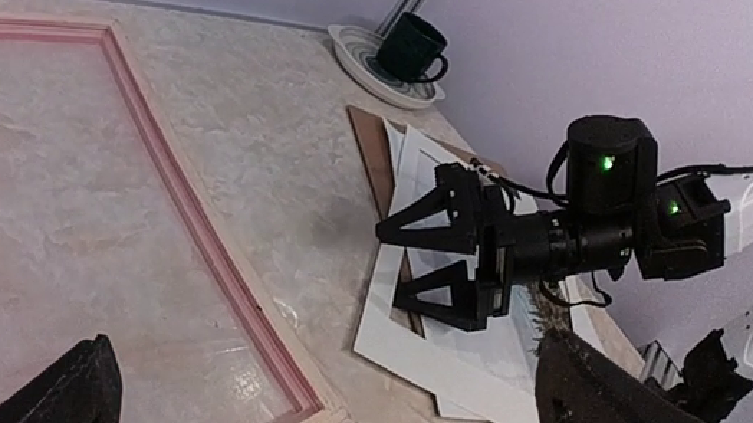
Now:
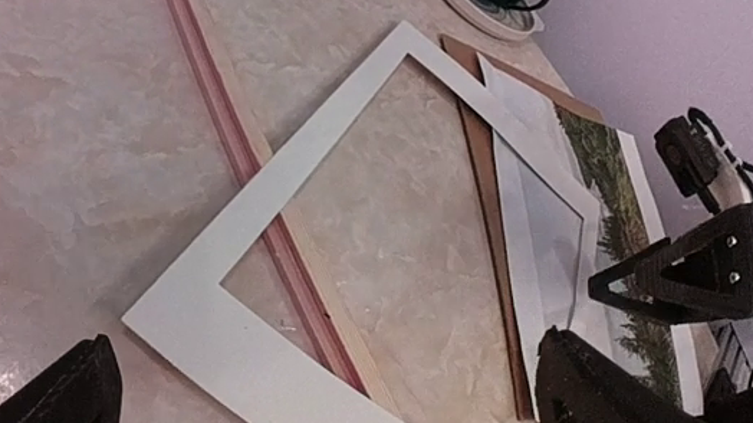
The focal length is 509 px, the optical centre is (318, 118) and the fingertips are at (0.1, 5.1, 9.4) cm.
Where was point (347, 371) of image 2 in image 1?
[287, 365]
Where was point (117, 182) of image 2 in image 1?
[77, 212]
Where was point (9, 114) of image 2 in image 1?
out of view
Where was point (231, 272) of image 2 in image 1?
[177, 284]
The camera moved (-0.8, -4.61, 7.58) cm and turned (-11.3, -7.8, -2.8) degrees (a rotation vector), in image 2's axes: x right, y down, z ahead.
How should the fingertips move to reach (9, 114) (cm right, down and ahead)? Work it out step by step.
Match in image 1: out of view, so can't triangulate
Estimated depth ≈ 26.8 cm
Right of the camera ≈ -18.7 cm
Down from the camera ≈ -0.3 cm
From the fingertips = (right, down, depth) - fingertips = (-18.7, -0.3, 26.8) - (0.1, 5.1, 9.4) = (-18.8, -5.4, 17.4) cm
Would the fingertips close on that exact spot? no
